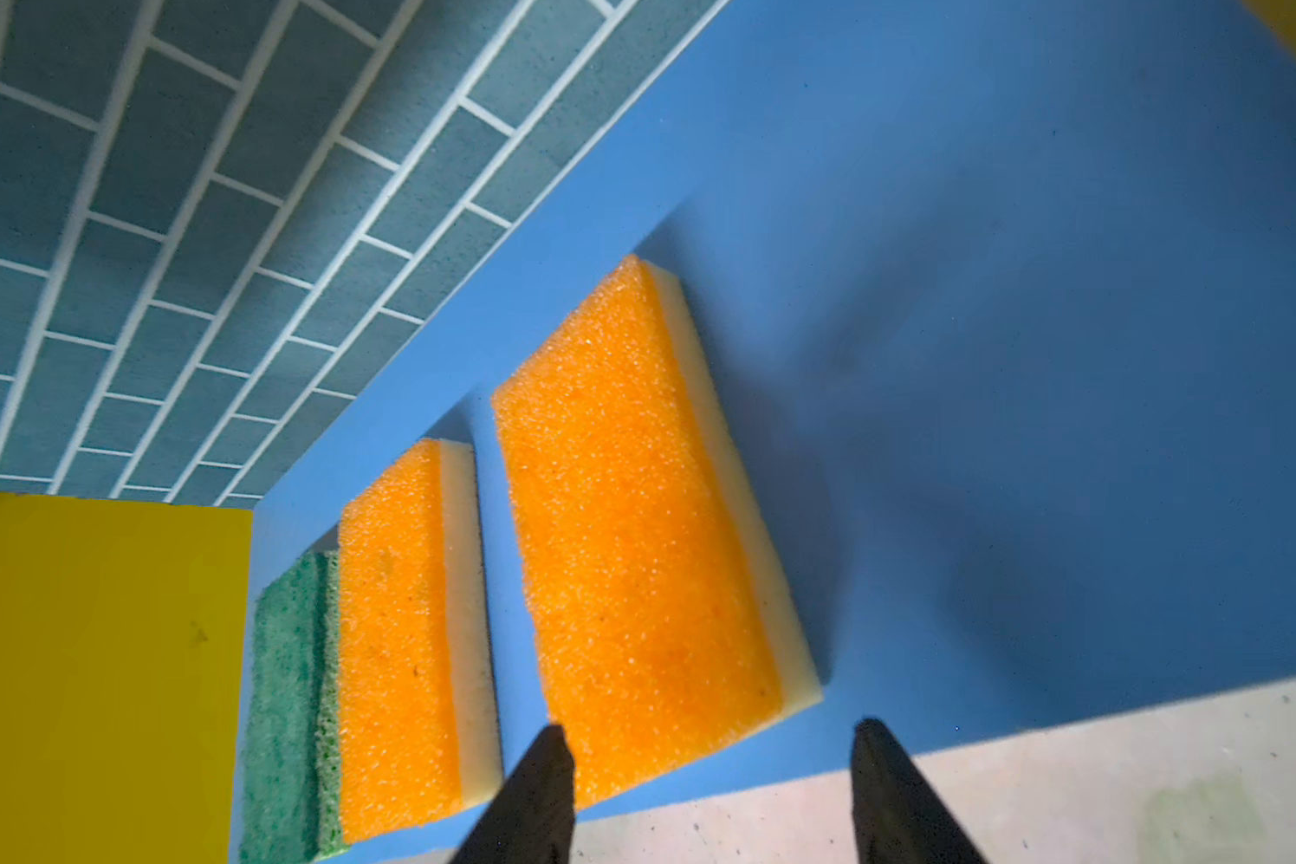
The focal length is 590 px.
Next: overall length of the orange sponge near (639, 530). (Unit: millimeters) The physical length of the orange sponge near (639, 530) comes to roughly 114 millimeters.
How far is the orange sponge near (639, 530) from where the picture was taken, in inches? Along the camera's viewing axis, the orange sponge near (639, 530) is 5.6 inches out.
